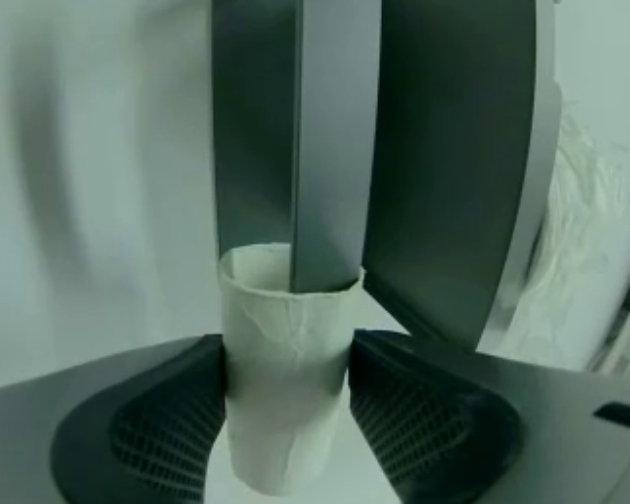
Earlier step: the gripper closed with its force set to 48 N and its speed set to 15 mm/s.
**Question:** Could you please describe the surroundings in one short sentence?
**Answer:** The scene shows a dark grey panelled object against a pale, whitish background.

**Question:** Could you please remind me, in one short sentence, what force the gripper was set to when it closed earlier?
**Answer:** The gripper's force was set to 48 N.

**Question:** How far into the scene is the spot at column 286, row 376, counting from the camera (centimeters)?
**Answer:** 8.2 centimeters

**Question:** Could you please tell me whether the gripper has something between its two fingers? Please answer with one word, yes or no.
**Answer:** Yes

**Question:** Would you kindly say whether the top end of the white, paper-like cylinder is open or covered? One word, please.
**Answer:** Open

